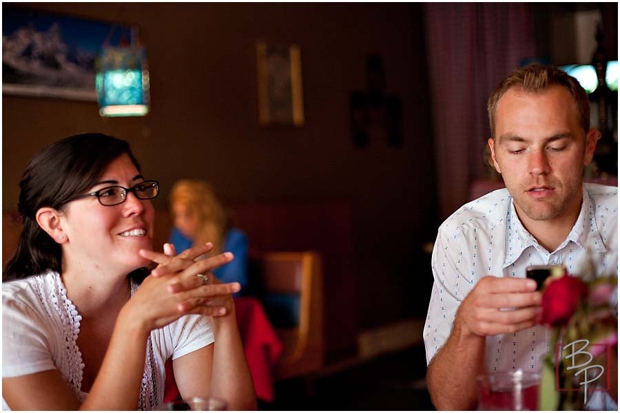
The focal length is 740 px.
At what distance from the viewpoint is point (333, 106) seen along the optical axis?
5293 millimetres

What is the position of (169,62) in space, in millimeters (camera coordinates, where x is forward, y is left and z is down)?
(4191, 797, -813)

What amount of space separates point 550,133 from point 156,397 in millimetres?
856

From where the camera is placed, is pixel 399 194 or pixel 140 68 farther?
pixel 399 194

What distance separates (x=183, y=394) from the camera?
1.43 meters

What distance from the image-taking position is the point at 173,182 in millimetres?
4148

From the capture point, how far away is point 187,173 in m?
4.25

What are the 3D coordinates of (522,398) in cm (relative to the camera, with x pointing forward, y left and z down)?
(97, -28, 25)

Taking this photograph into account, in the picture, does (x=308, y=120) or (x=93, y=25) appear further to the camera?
(x=308, y=120)

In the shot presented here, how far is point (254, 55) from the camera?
4.74 m

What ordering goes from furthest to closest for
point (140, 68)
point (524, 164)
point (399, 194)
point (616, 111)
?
point (399, 194), point (140, 68), point (616, 111), point (524, 164)

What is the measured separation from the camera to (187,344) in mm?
1447

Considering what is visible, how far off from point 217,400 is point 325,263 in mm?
4084

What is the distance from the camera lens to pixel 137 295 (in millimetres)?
1150

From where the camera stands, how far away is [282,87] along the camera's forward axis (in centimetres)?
490

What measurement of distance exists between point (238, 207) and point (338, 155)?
112cm

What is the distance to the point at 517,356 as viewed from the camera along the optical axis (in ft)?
4.29

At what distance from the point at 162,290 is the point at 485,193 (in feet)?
2.23

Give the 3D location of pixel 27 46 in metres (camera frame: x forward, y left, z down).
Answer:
(3.46, 1.32, -0.75)

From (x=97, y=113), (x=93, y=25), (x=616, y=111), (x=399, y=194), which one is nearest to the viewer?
(x=97, y=113)

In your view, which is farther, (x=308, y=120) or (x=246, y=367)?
(x=308, y=120)

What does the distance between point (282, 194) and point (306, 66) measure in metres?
0.92

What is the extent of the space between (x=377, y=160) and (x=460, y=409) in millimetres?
4494
